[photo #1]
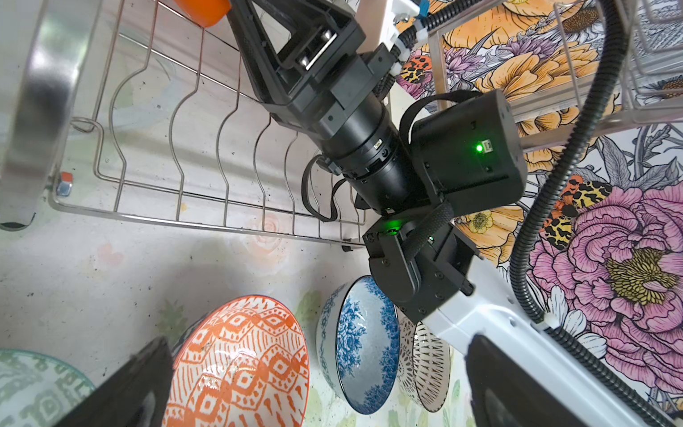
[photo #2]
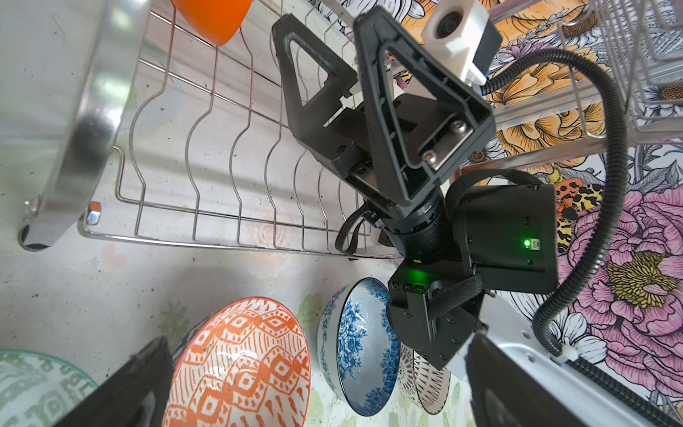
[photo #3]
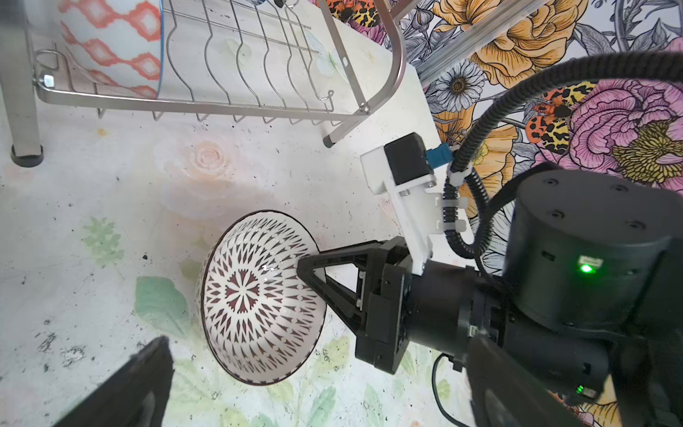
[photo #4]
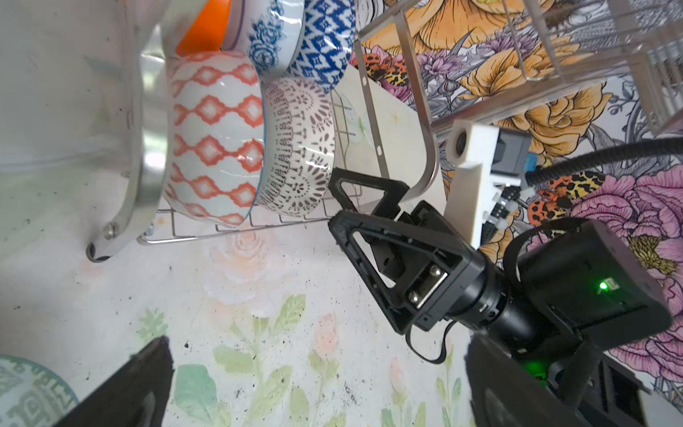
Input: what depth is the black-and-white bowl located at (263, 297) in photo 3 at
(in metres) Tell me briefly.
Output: Estimated at 0.272 meters.
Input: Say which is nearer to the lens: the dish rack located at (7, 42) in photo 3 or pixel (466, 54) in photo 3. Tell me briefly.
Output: The nearer one is the dish rack located at (7, 42) in photo 3.
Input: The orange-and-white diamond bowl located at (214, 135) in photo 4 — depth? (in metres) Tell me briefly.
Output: About 0.155 meters from the camera.
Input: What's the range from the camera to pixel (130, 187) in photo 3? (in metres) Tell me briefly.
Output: It's about 0.231 meters away.
